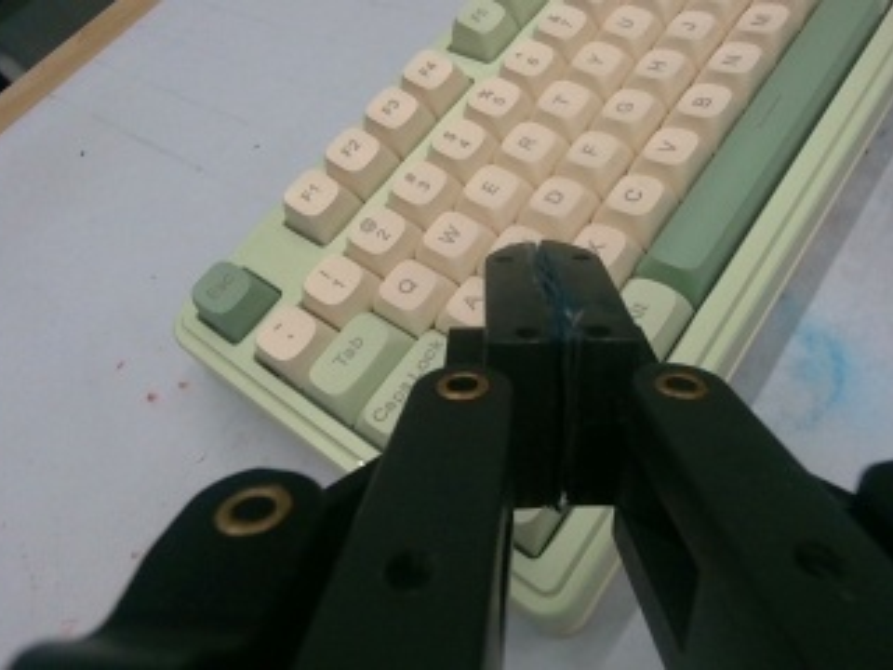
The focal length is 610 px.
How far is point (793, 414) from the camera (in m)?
0.15
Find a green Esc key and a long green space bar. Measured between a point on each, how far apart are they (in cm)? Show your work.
Green Esc key: at (235, 297), depth ≈ 16.7 cm
Long green space bar: at (685, 261), depth ≈ 14.7 cm
Gap across the image ≈ 11.8 cm
Depth gap = 16.7 - 14.7 = 2.0 cm
Straight-line distance = √(gap across the image² + depth gap²) = √(11.8² + 2.0²) = 12.0 cm
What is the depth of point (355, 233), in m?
0.17
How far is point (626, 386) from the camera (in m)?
0.09
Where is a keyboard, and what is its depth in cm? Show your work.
Location: (643, 132)
Opposite edges: (194, 289), (879, 119)
Apparent size = √((879 - 194)² + (289 - 119)²) = 706 px
True size ≈ 20.0 cm
Depth = focal length × true size / apparent size = 610 × 20.0 / 706 = 17.3 cm
